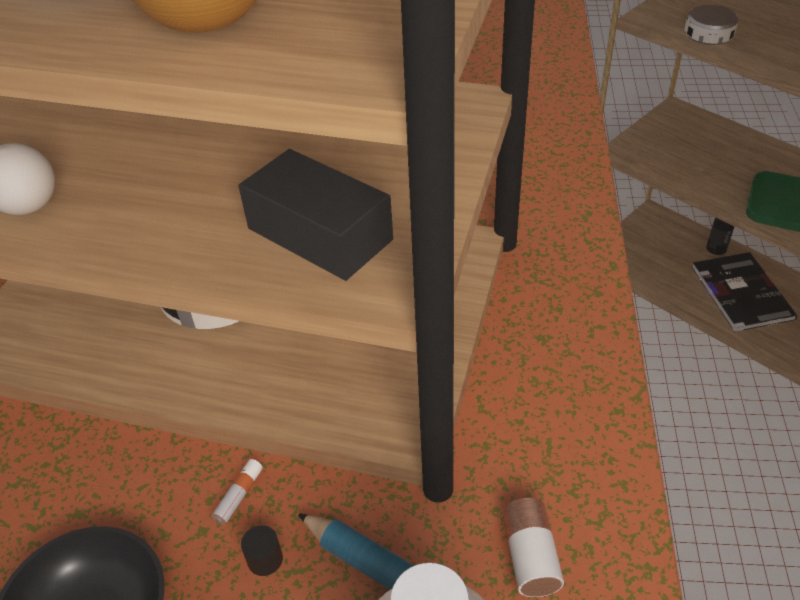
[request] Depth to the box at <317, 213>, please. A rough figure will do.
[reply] 0.44 m, roughly.
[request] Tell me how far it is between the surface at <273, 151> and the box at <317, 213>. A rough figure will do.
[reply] I get 0.12 m.
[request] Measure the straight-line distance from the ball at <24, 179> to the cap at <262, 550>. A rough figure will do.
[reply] roughly 0.26 m
